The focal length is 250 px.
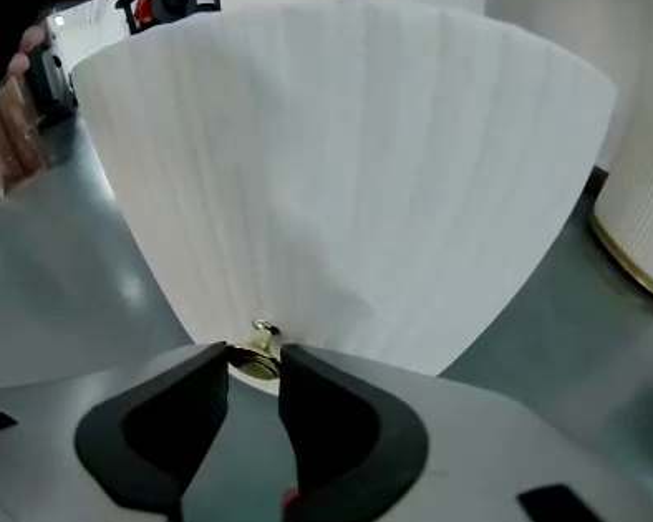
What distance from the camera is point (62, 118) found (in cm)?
105.7

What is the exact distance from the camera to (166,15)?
64.3 cm

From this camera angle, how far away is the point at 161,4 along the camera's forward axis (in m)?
0.601

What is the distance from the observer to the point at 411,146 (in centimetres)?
7.6

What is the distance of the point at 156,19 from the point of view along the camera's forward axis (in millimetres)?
629
